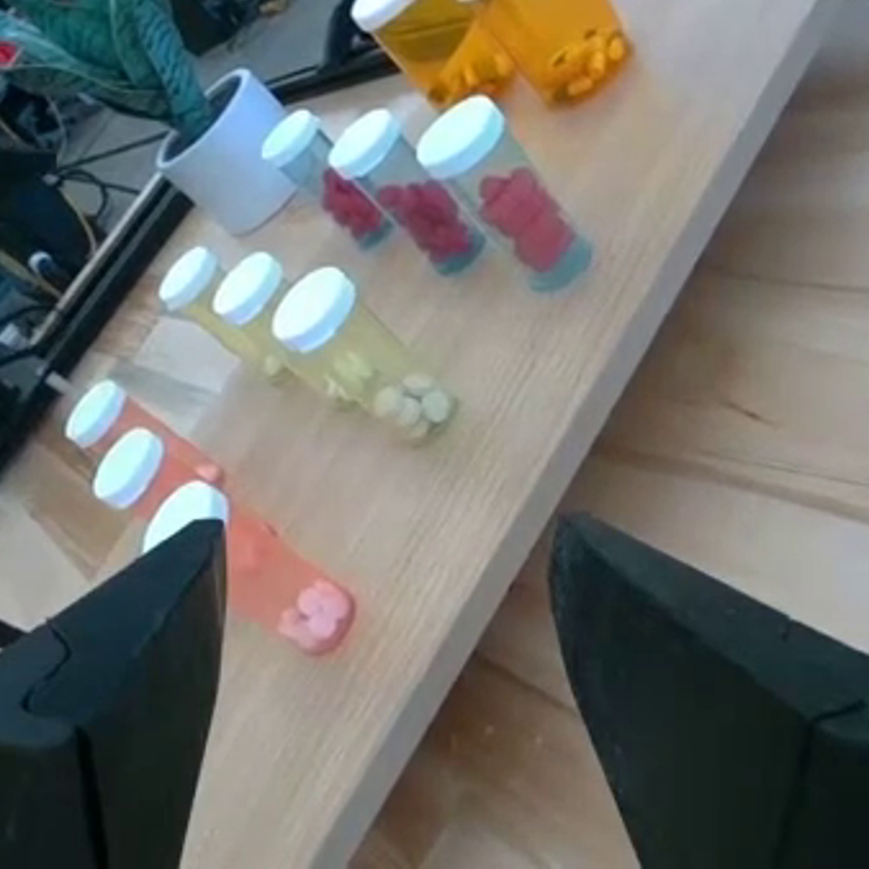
To help a person at the camera spot the small bottle located at x=471, y=152, should I tell them it's left or right of the round white cap located at x=129, y=469?
A: left
B: right
Answer: B
A hand sweeping in sideways from the left side of the frame would come level with which one first, the round white cap located at x=129, y=469 or the small bottle located at x=471, y=152?
A: the round white cap
B: the small bottle
Answer: A
